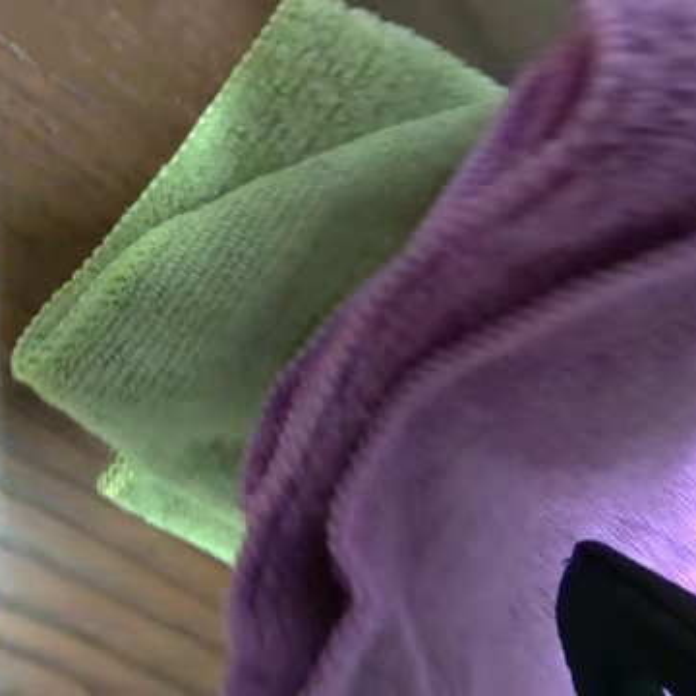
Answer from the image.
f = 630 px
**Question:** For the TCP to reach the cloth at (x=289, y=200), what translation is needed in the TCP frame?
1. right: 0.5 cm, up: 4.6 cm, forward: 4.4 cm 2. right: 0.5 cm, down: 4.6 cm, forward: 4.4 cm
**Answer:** 1

